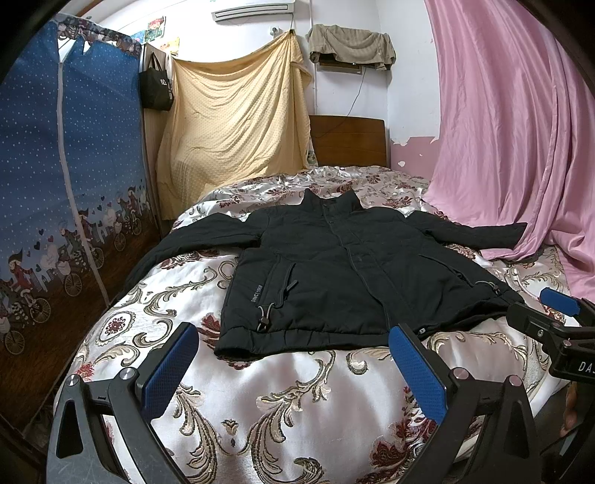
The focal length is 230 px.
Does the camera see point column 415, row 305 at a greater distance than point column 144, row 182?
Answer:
No
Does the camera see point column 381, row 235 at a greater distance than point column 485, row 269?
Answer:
Yes
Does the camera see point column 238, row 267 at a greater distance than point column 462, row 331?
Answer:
Yes
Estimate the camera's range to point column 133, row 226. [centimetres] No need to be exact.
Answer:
96 centimetres or so.
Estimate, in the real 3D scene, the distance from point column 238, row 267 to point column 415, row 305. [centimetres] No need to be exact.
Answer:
It's about 34 centimetres.
